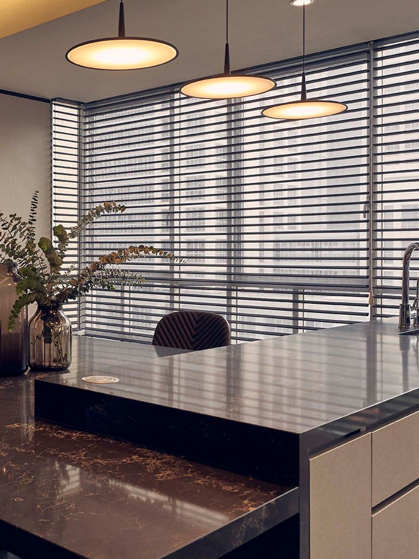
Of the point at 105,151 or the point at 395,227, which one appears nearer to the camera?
the point at 395,227

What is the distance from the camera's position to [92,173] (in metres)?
5.57

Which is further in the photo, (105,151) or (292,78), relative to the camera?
(105,151)

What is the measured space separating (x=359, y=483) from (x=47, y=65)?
3.84 meters

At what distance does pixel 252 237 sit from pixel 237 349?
8.26 ft

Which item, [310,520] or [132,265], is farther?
[132,265]

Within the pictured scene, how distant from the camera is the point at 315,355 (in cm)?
189

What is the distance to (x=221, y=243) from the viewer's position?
4574 millimetres

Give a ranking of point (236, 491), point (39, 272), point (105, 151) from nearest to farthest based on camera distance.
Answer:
point (236, 491) < point (39, 272) < point (105, 151)

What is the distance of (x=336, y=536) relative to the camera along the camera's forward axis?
1.19 metres

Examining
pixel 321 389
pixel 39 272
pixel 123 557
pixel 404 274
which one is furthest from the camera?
pixel 404 274

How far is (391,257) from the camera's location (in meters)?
3.72

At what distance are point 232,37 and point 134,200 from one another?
1835 millimetres

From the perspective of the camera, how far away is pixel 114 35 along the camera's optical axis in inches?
144

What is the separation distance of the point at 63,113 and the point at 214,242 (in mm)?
1881

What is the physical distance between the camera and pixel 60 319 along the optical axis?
2044 millimetres

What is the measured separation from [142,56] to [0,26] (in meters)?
2.19

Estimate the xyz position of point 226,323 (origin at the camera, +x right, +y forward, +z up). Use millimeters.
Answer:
(76, 2880, -197)

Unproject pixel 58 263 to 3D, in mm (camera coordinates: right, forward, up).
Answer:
(-454, 1975, 50)

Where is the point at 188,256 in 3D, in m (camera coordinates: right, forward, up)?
(-0.15, 4.78, 0.17)

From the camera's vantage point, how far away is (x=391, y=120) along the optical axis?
3741mm

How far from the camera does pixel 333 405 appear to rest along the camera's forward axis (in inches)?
50.0

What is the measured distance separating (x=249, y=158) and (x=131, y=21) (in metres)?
1.29
